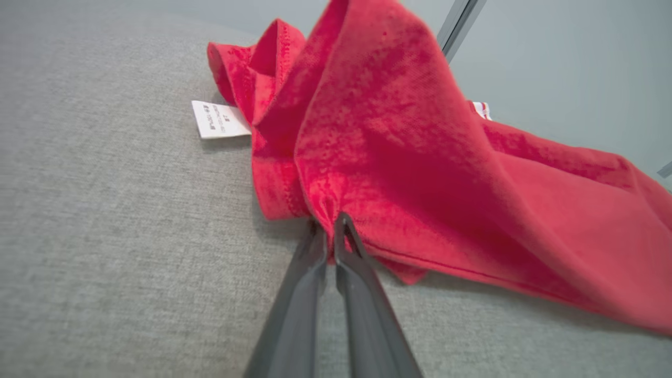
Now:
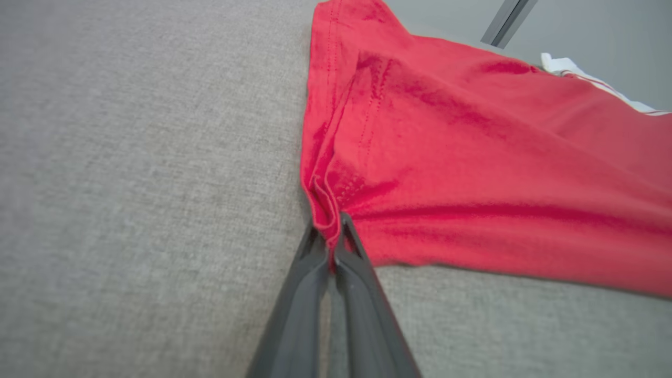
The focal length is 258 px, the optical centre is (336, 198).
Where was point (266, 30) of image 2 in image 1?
[186, 86]
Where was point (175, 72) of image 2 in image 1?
[71, 144]
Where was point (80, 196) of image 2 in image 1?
out of view
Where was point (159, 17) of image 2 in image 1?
[65, 75]
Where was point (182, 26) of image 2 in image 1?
[89, 86]
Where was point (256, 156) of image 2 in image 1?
[158, 241]
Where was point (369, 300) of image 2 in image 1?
on the gripper
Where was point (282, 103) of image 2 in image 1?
[194, 173]
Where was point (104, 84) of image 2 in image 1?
out of view
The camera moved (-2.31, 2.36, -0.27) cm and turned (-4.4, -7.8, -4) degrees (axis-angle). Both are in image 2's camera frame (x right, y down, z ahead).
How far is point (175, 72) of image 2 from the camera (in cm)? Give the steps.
Same point in image 1: (71, 144)
Lens distortion: too large to triangulate
Depth by eye ≈ 13.7 cm
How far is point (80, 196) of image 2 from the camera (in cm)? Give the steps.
Same point in image 1: out of view, so can't triangulate
Depth by eye ≈ 9.1 cm
